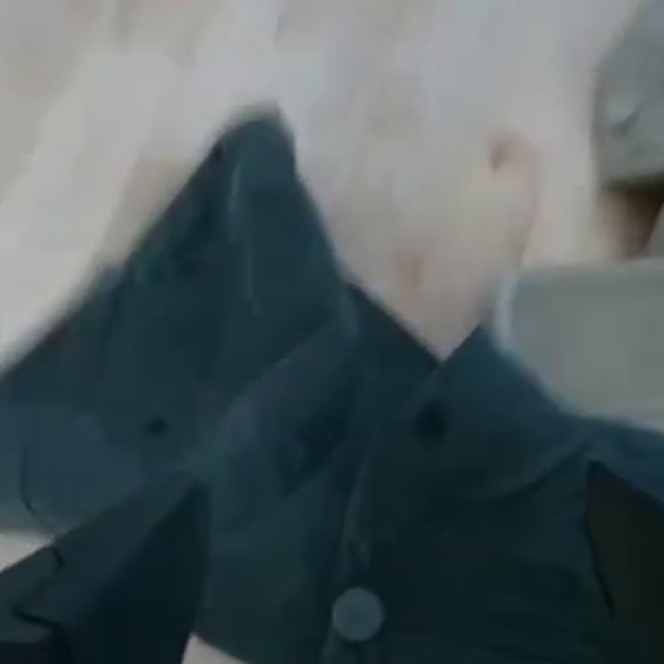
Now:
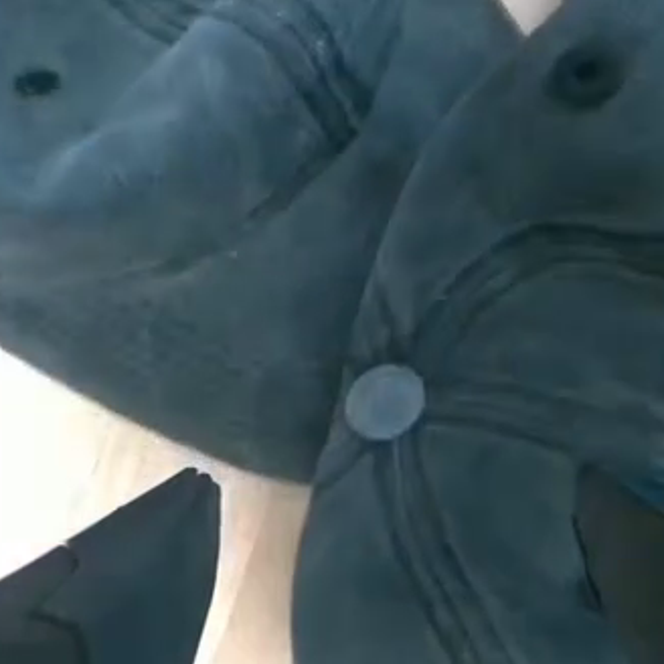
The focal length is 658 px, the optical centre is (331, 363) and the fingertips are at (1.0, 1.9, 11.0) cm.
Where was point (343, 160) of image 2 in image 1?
[322, 469]
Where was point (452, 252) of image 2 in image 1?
[384, 516]
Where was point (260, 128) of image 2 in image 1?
[274, 453]
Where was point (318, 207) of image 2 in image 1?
[310, 493]
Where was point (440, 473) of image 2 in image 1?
out of view
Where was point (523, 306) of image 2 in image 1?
[432, 548]
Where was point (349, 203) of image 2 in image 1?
[329, 487]
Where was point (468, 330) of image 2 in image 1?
[402, 565]
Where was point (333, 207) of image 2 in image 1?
[319, 491]
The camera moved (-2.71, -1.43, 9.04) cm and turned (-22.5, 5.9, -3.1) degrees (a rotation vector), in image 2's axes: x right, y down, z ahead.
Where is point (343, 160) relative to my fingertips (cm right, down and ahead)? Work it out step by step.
Same point in image 1: (322, 469)
Lens distortion: small
Without the rotation = (322, 469) rotated by (22.5, -5.9, 3.1) degrees = (254, 204)
Disparity in x = 254 - 343 = -89 px
Pixels from centre = 254 - 331 = -77 px
Depth = (focal length × move right - pixels from centre × move ahead) / disparity = (658 × (-2.71) - (-77) × 9.04) / (-89) = (-1783.18 - (-696.08)) / (-89) = -1087.1 / (-89) = 12.2 cm
Right of the camera = (x - centre x) × depth / focal length = (343 - 331) × 12.2 / 658 = 0.2 cm
Down from the camera = (y - centre y) × depth / focal length = (160 - 363) × 12.2 / 658 = -3.8 cm
Offset = (right, down, depth) - fingertips = (0.2, -3.8, 12.2) - (1.0, 1.9, 11.0) = (-0.8, -5.7, 1.2) cm
Is that point where the fingertips would close? no
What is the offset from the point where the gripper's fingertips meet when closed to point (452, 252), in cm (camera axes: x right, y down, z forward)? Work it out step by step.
Same point in image 1: (384, 516)
Lens distortion: small
Without the rotation = (384, 516) rotated by (22.5, -5.9, 3.1) degrees = (314, 255)
Disparity in x = 314 - 452 = -138 px
Pixels from centre = 314 - 331 = -17 px
Depth = (focal length × move right - pixels from centre × move ahead) / disparity = (658 × (-2.71) - (-17) × 9.04) / (-138) = (-1783.18 - (-153.68)) / (-138) = -1629.5 / (-138) = 11.8 cm
Right of the camera = (x - centre x) × depth / focal length = (452 - 331) × 11.8 / 658 = 2.2 cm
Down from the camera = (y - centre y) × depth / focal length = (252 - 363) × 11.8 / 658 = -2.0 cm
Offset = (right, down, depth) - fingertips = (2.2, -2.0, 11.8) - (1.0, 1.9, 11.0) = (1.2, -3.9, 0.8) cm
Is that point where the fingertips would close? no
